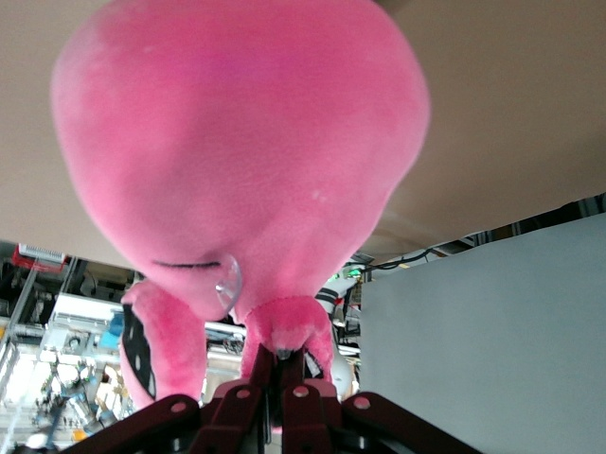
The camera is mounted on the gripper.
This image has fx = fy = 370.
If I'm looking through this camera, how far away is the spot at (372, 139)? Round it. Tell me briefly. 15 centimeters from the camera.
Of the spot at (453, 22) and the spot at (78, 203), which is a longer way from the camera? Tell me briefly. Farther: the spot at (78, 203)
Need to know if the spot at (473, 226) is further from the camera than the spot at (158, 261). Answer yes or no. Yes.
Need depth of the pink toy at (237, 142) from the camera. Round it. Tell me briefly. Roughly 15 centimeters.
